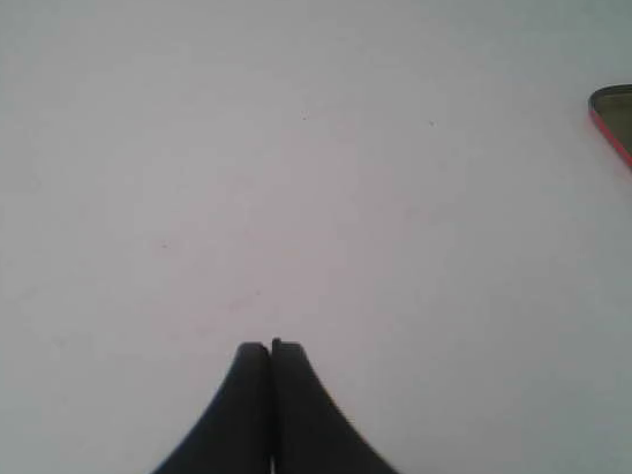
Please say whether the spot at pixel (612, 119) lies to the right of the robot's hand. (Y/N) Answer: Y
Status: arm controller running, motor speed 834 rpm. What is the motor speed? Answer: The motor speed is 834 rpm.
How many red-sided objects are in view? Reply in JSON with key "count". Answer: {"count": 1}
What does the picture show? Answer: A mostly empty pale surface with a few tiny specks, a dark gripper at the bottom edge, and part of an object with a dark rim and red side at the right edge.
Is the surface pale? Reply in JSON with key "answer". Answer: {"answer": "yes"}
